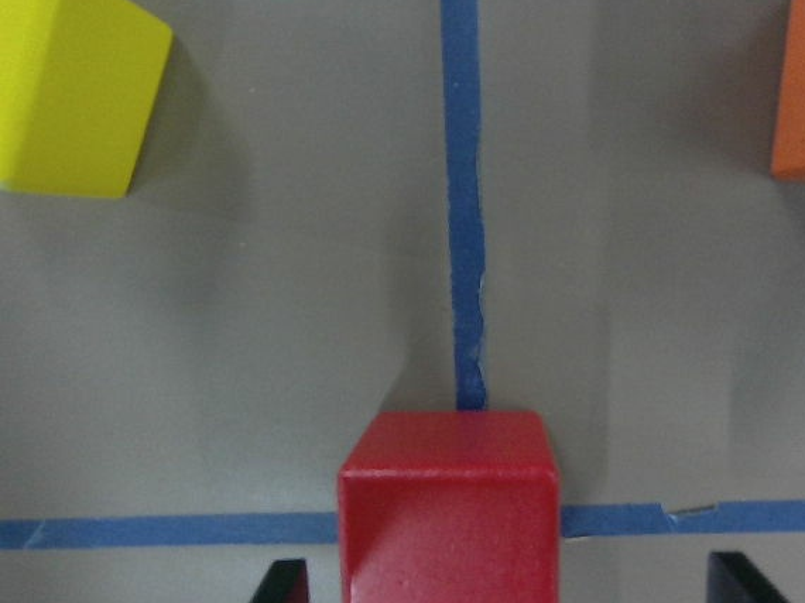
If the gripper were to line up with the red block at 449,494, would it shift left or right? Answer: Pretty sure it's left.
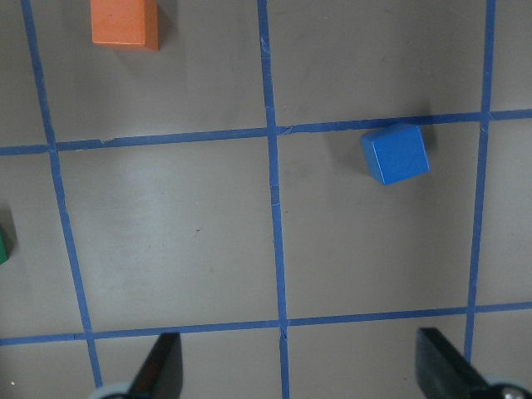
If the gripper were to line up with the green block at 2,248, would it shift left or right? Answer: Pretty sure it's left.
